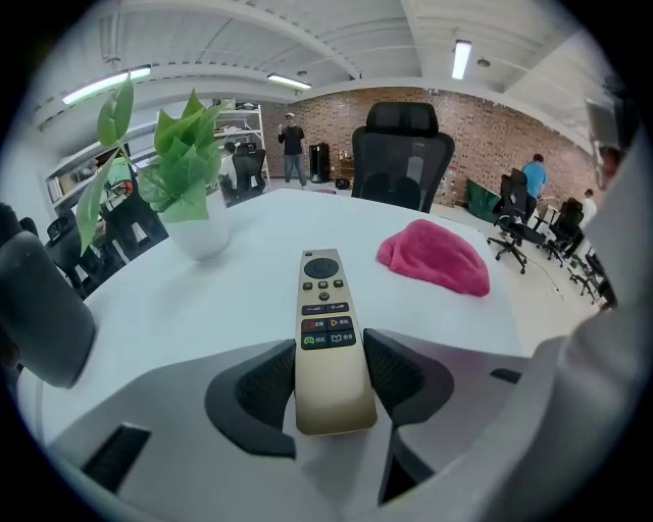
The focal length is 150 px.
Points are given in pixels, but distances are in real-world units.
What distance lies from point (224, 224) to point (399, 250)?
0.818ft

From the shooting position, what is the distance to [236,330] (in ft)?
0.378

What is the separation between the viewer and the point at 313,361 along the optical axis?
8.3cm

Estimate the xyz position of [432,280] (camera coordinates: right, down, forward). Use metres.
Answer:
(0.117, 0.027, 0.152)

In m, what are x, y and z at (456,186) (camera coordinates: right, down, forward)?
(2.790, -1.549, 2.576)

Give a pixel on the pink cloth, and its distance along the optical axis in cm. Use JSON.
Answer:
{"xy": [434, 257], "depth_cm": 15.3}

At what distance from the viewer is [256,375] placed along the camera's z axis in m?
0.055

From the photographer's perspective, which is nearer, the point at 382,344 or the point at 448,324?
the point at 382,344

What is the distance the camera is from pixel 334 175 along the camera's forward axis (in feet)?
13.152

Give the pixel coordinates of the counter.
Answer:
[184, 305]

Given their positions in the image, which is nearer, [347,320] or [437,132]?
[347,320]

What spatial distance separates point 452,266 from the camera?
0.468 feet

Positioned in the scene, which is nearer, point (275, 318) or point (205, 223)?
point (275, 318)

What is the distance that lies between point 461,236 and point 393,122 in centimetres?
72.5

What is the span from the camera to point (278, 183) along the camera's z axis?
397.1cm

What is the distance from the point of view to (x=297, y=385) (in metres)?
0.072

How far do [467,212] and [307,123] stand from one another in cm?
460.2

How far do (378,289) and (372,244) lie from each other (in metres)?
0.085

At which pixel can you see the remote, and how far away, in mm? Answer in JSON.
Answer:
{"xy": [322, 305], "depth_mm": 109}

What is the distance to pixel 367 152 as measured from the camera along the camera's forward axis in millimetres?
719
